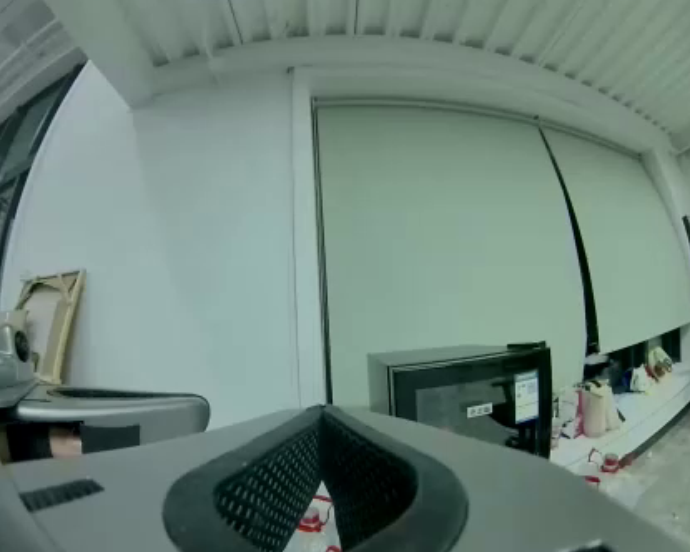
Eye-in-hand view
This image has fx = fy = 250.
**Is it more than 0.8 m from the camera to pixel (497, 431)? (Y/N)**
N

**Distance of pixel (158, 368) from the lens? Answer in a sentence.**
In this image, the depth of pixel (158, 368) is roughly 1.02 m.

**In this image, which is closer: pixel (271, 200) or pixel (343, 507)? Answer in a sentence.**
Comparing how far pixel (271, 200) and pixel (343, 507) are from the camera, the nearer is pixel (343, 507).

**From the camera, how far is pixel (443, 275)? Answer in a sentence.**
Looking through the camera, pixel (443, 275) is about 1.37 m away.

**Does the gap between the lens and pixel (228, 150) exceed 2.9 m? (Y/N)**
N

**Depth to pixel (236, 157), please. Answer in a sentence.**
Pixel (236, 157) is at a depth of 1.27 m.

